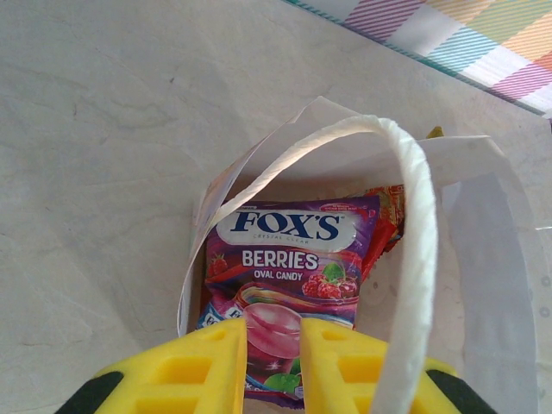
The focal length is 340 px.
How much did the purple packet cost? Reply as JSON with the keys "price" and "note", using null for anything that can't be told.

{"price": null, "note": "The price can't be told from the photo."}

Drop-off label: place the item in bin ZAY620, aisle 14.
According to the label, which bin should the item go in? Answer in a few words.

Bin ZAY620

Work out how far the spot at pixel column 389, row 207 is from the camera's viewpoint. I need it in mm.

Approx. 254 millimeters

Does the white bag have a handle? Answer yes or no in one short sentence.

Yes, the white bag has a handle.

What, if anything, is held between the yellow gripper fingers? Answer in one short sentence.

Nothing appears to be held, as the fingers are apart.

